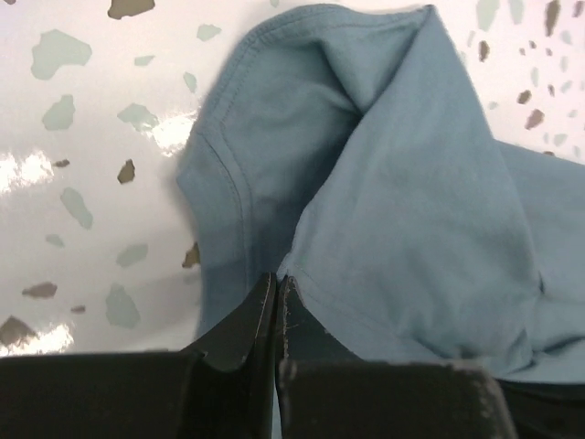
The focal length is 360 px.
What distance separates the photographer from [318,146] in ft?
0.61

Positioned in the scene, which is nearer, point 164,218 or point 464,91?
point 164,218

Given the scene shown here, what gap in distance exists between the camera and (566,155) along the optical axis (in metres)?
0.28

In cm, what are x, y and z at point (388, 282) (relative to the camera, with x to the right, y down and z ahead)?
(5.4, 3.6, 21.5)

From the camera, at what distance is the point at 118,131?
0.14 meters

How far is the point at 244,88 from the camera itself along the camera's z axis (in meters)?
0.16

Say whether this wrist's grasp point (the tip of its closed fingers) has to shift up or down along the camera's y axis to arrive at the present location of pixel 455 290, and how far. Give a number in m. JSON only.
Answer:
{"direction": "down", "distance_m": 0.021}

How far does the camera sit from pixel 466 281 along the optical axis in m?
0.24

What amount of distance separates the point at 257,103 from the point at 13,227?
112 mm

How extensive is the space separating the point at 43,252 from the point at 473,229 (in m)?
0.23

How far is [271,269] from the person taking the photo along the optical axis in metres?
0.18

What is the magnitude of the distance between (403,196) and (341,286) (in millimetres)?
64

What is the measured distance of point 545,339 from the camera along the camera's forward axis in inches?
11.70

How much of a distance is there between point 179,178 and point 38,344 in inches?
3.48

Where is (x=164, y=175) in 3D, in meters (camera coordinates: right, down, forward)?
(-0.059, -0.021, 0.155)

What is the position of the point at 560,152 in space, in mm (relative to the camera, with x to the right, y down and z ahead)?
(208, -56, 279)

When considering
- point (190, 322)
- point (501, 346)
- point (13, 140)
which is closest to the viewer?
point (13, 140)

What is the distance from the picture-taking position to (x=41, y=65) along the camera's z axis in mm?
131

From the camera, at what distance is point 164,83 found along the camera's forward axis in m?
0.15

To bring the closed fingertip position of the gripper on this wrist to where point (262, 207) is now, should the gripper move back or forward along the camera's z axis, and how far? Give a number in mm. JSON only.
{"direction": "forward", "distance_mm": 29}

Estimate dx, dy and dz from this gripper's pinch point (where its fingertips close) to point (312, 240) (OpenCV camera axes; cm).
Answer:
(1.5, -1.5, 3.5)

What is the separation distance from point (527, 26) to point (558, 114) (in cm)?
7.2

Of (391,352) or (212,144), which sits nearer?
(212,144)

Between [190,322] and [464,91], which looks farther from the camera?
[464,91]

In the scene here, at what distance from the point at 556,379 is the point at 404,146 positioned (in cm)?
24.9

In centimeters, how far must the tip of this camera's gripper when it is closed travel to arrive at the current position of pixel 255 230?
3.7

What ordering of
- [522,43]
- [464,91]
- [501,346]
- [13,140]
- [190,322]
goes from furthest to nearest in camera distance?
[501,346]
[522,43]
[464,91]
[190,322]
[13,140]
